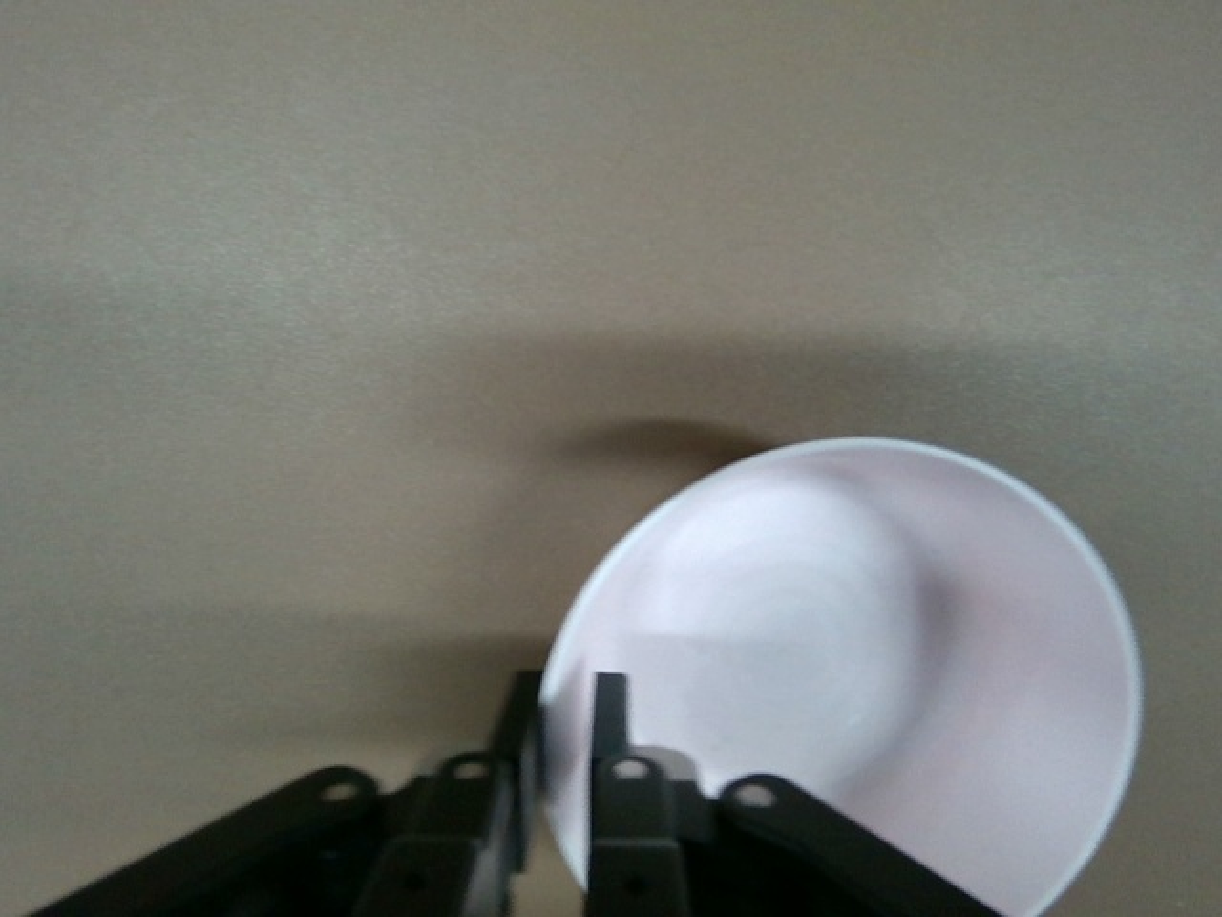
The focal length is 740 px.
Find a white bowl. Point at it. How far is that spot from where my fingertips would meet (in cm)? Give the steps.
Where the fingertips would meet: at (570, 746), depth ~ 16.4 cm
White bowl: at (871, 621), depth ~ 18.2 cm
Forward = object depth - fingertip depth = 18.2 - 16.4 = 1.8 cm
Right of the fingertips ~ 7.3 cm
Down from the fingertips ~ -2.4 cm
Straight-line distance = sqrt(forward**2 + right**2 + down**2) = sqrt(1.8**2 + 7.3**2 + (-2.4)**2) = 7.9 cm
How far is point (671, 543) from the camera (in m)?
0.18
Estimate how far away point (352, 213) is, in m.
0.16
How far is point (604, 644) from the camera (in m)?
0.18
